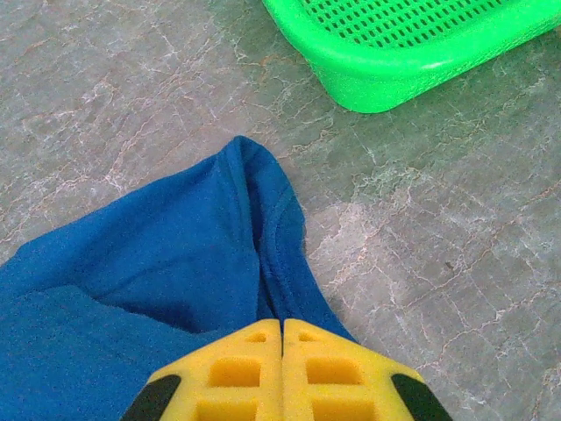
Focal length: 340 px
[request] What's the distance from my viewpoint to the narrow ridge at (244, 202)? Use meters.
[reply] Roughly 0.230 m.
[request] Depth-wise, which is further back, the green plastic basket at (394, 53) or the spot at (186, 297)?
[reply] the spot at (186, 297)
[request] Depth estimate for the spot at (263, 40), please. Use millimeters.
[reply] Somewhere near 285 mm.
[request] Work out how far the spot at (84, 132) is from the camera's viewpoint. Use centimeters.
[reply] Its depth is about 27.6 cm.
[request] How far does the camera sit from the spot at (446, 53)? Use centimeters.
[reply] About 15.3 cm from the camera.
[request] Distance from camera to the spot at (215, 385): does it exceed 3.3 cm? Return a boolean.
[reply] True
